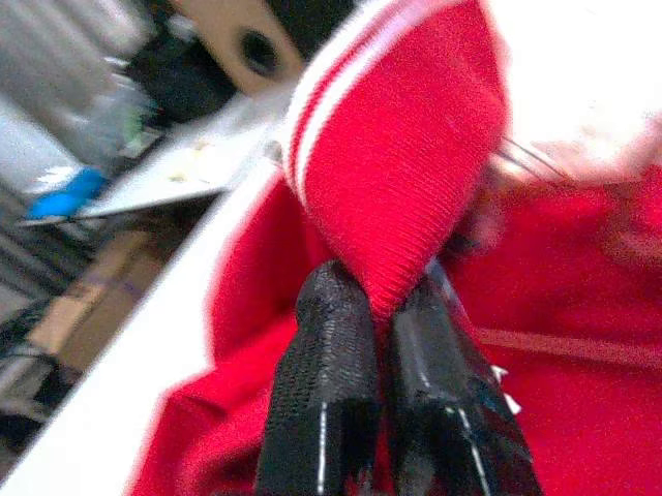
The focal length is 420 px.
The distance from the camera to the surface at (422, 346) is 6.2 centimetres.
The distance between the lens and the surface at (348, 338) is 6.2 centimetres.
The surface at (367, 285) has a depth from the camera of 7.2 centimetres.
In camera coordinates, the surface at (281, 373) has a depth of 6.3 centimetres.
The z-distance from the camera to the surface at (393, 321) is 6.8 centimetres.
The range from the camera to the surface at (397, 475) is 6.3 centimetres.
